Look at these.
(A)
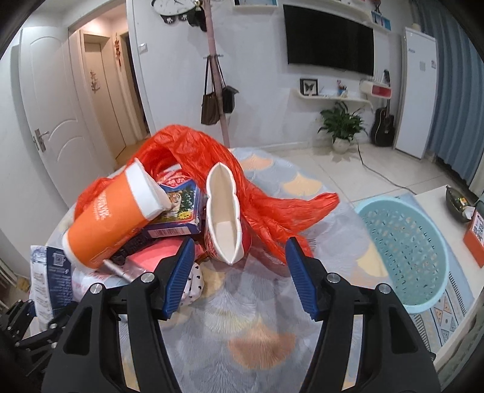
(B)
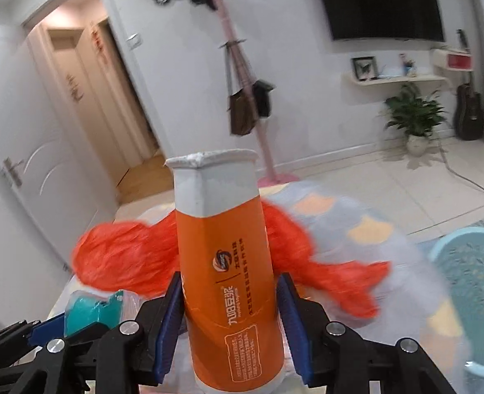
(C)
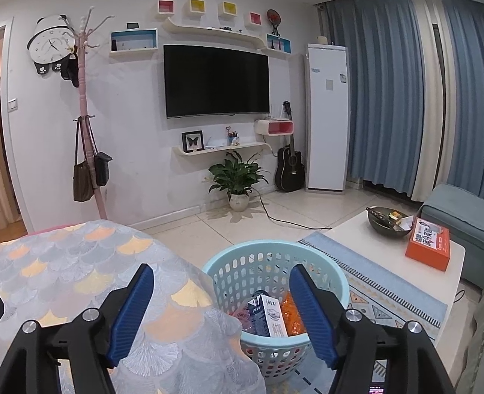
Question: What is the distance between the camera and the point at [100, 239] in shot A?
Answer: 12 cm or so.

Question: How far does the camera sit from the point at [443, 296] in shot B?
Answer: The camera is 19 cm from the point at [443, 296] in shot B.

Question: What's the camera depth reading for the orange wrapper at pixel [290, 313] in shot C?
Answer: The orange wrapper at pixel [290, 313] in shot C sits about 44 cm away.

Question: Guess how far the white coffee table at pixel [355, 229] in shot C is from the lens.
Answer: I'd estimate 104 cm.

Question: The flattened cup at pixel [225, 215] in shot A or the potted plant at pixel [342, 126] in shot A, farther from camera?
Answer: That would be the potted plant.

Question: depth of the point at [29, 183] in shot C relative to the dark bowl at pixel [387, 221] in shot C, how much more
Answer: About 26 cm.

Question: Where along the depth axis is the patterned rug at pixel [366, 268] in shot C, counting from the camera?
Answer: It's about 76 cm away.

